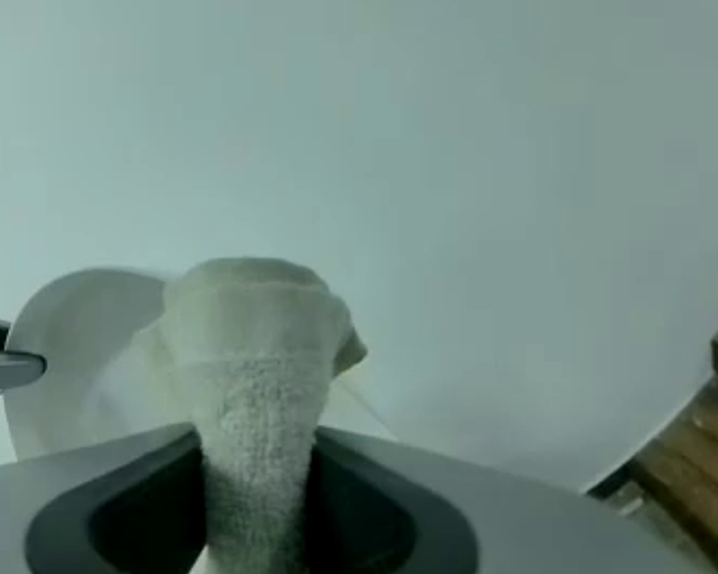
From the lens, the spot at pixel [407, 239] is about 52.0 centimeters away.
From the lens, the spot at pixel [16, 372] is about 17.0 centimeters away.
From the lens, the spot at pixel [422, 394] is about 57.6 centimeters away.
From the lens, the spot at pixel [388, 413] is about 57.8 centimeters away.
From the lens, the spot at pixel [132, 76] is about 41.0 centimeters away.
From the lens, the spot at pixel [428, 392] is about 57.6 centimeters away.
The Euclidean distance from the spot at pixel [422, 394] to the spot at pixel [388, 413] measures 6.8 centimeters.
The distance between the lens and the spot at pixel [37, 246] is 44.3 centimeters.
